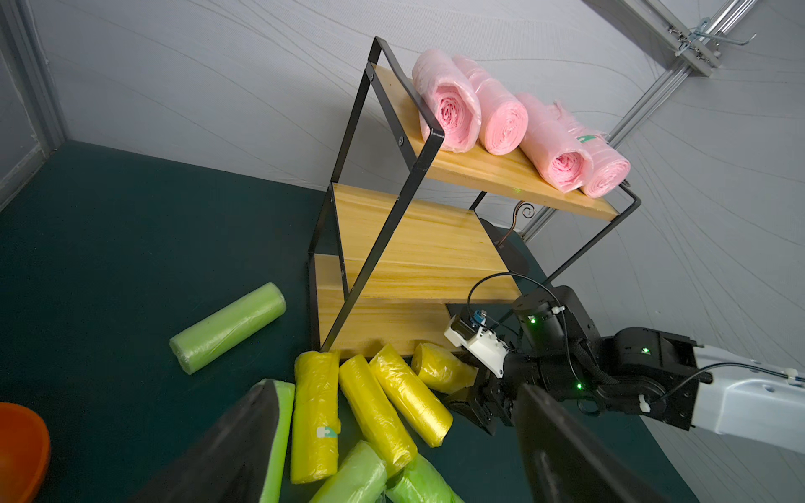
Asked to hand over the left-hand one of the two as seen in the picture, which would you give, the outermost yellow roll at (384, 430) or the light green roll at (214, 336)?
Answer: the light green roll
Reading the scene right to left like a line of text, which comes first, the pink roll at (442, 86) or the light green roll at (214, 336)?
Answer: the pink roll
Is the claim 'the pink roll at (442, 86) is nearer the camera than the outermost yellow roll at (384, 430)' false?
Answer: no
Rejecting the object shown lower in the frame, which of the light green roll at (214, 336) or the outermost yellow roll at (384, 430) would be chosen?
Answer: the light green roll
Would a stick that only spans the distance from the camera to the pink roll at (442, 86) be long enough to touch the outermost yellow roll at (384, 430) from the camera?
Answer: no
